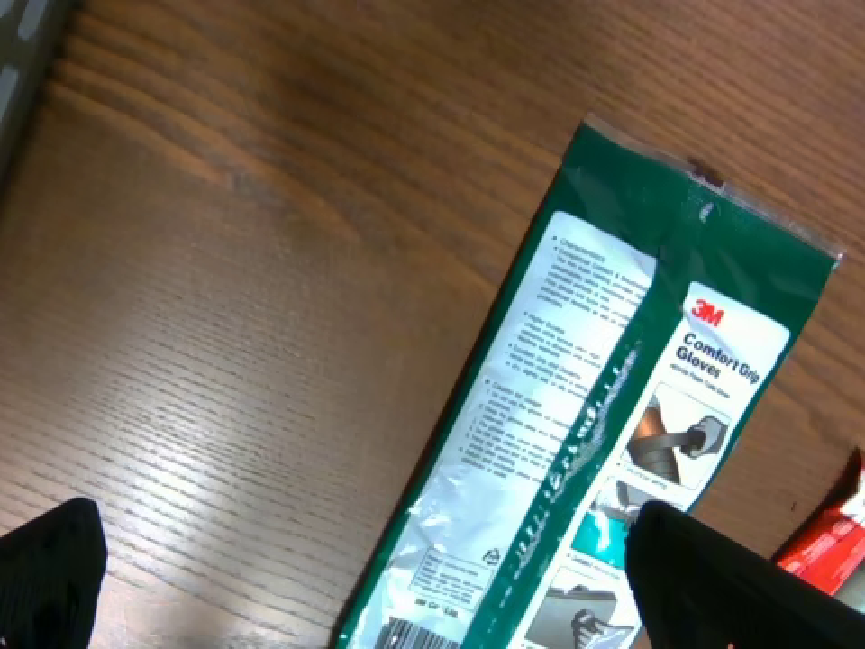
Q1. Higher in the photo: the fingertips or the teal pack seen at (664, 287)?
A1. The teal pack seen at (664, 287)

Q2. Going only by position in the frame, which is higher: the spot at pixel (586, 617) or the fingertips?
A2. The fingertips

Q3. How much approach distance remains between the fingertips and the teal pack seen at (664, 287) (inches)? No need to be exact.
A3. About 7 in

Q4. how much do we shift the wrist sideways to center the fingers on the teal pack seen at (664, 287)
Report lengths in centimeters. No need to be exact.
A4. 13 cm to the right

